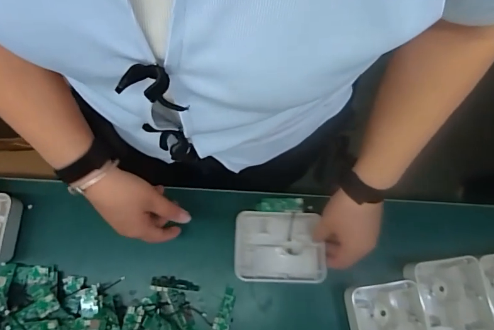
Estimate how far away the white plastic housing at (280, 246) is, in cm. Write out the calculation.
Opposite edges: (234, 246), (324, 247)
Actual size: about 13.3 cm
Apparent size = sqrt((324 - 234)^2 + (247 - 246)^2) = 90 px
Focal length: about 370 px
Distance from the camera = focal length * actual size / apparent size = 370 * 13.3 / 90 = 54.7 cm
